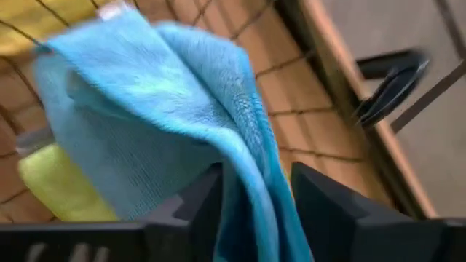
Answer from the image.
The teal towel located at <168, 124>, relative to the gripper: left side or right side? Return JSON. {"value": "left"}
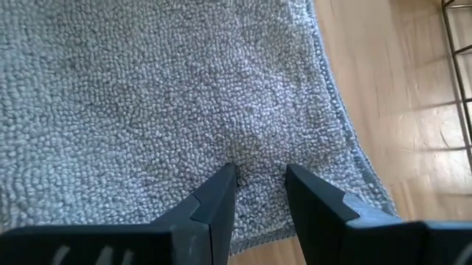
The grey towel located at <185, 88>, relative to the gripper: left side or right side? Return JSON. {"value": "left"}
